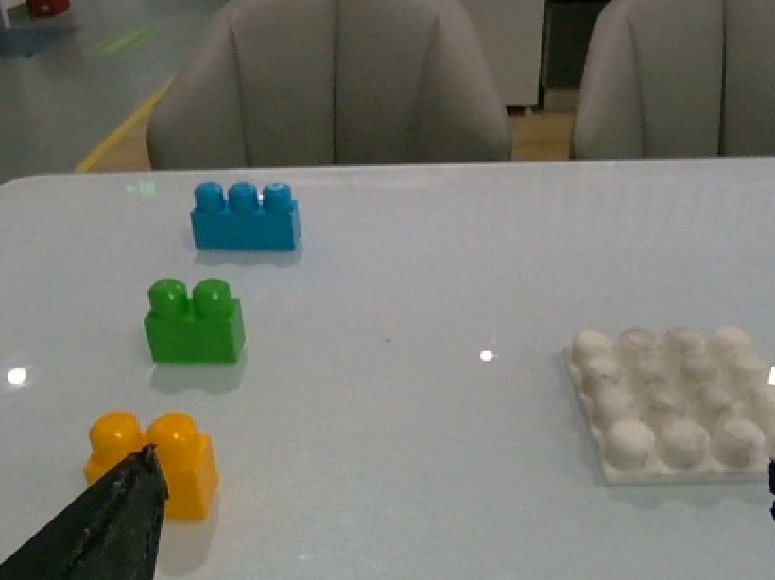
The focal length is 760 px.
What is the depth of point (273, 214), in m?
0.698
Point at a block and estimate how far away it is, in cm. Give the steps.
Position in the image: (246, 221)
Endpoints: (191, 216), (297, 216)
Apparent size = 297 − 191 = 106 px
Actual size ≈ 10.1 cm
Depth = focal length × actual size ÷ apparent size = 760 × 10.1 ÷ 106 = 72.4 cm
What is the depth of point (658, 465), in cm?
45.4
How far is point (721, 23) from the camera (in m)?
1.019
